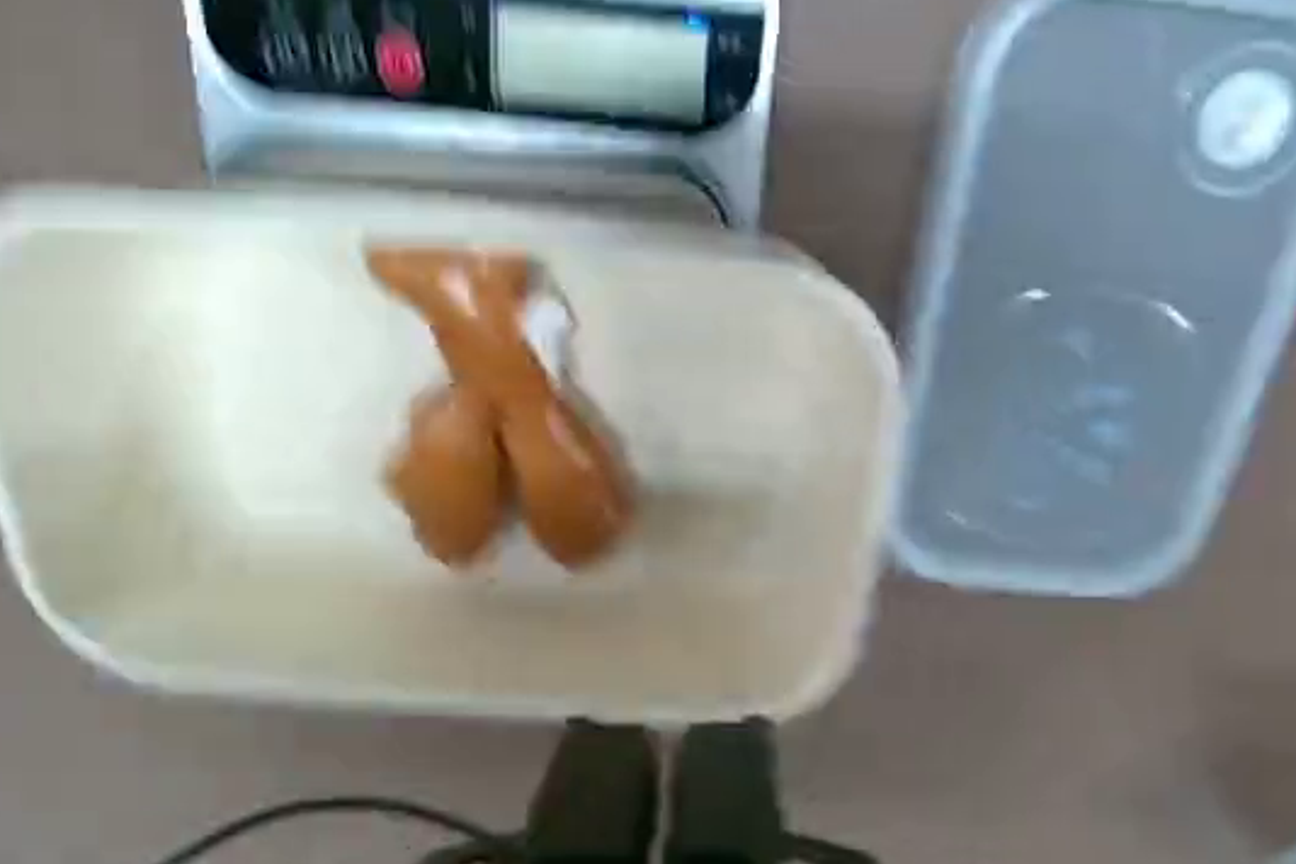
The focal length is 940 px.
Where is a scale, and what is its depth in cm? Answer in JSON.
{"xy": [508, 42], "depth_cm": 23.6}
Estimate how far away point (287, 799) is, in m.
0.375
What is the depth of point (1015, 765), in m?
0.368
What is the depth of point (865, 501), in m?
0.209
